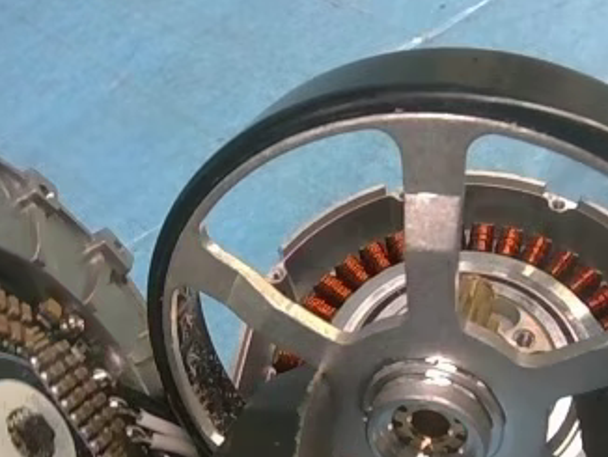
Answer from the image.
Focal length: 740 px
For this image, determine the depth of the surface at <441, 170>. 8.6 centimeters
How far do you reckon the surface at <27, 150> is from the surface at <32, 267>? 16.8 centimeters
How long would a straight line from the surface at <303, 247> to the surface at <420, 226> be? 5.1 centimeters
Looking at this photo, is the surface at <27, 150> or the surface at <32, 267> farther from where the picture was taken? The surface at <27, 150>
How far would I have to move to get from the surface at <96, 342> to the surface at <441, 170> in a straight line? 6.0 centimeters
camera to the surface at <303, 247> longer than camera to the surface at <75, 144>? Return a boolean. False
Tell me how far into the scene the surface at <96, 342> sits, measured from the camera. 11.3 centimeters
